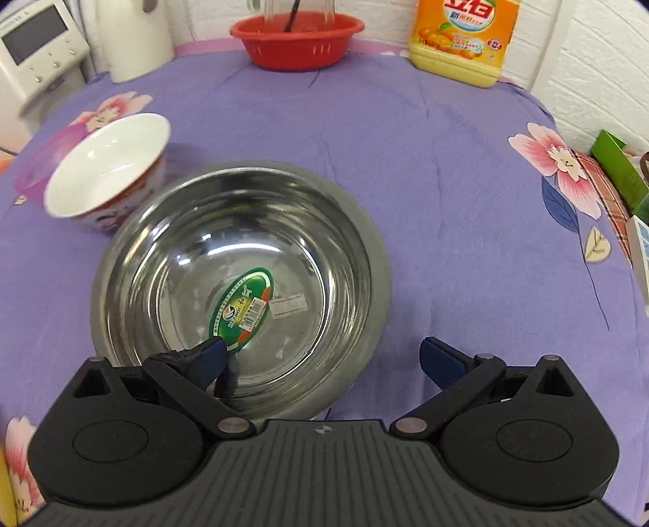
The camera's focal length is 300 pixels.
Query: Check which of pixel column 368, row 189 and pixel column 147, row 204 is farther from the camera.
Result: Pixel column 368, row 189
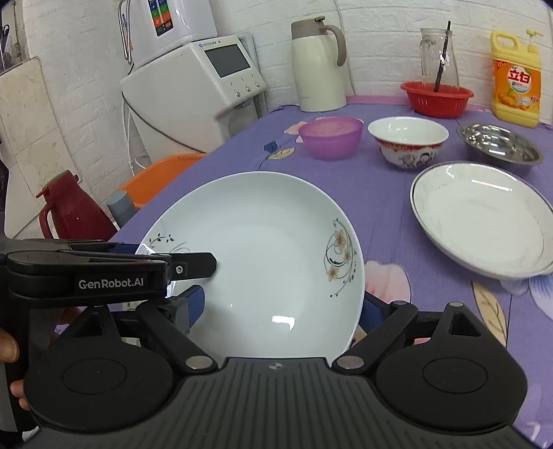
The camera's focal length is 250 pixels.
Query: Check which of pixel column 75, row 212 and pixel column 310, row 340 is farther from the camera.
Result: Pixel column 75, row 212
